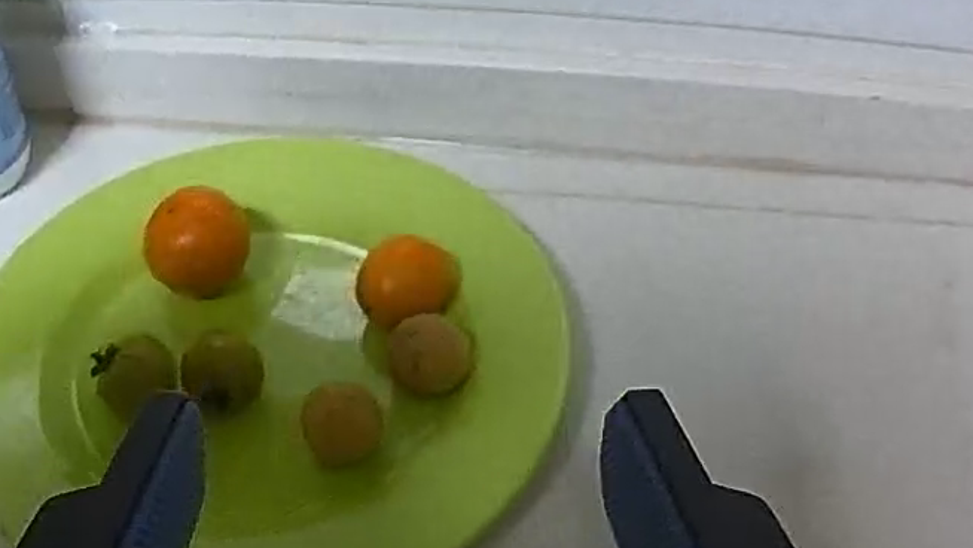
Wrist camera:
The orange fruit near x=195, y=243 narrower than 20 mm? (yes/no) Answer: No.
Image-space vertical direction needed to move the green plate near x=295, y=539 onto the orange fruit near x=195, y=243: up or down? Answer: Up.
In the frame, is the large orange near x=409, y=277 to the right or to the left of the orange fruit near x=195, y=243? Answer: Right.
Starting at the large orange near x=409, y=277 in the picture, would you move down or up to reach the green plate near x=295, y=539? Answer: Down.
